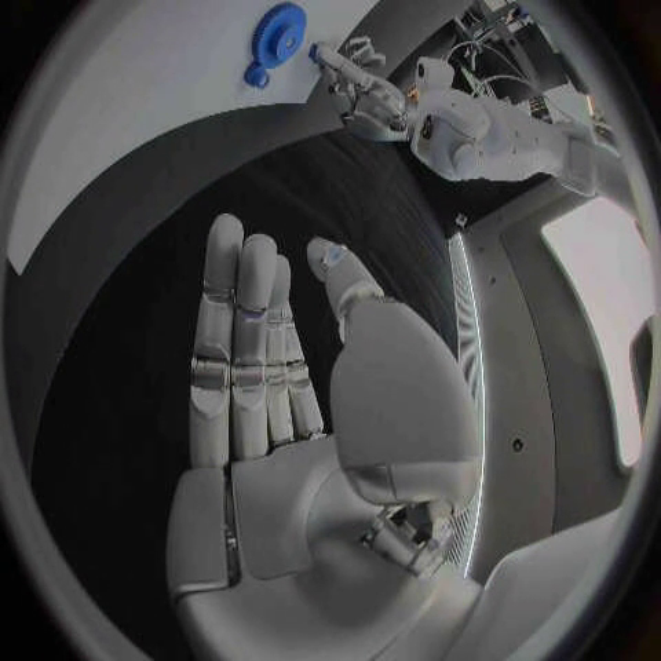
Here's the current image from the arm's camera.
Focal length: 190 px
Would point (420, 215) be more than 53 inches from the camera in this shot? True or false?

True.

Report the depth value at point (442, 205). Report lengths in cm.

214.0 centimetres.

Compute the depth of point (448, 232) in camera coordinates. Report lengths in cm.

231.9 centimetres.

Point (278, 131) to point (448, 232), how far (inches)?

117.6 inches.

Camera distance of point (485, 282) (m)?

1.576 metres.

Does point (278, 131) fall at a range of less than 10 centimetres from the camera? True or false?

False.

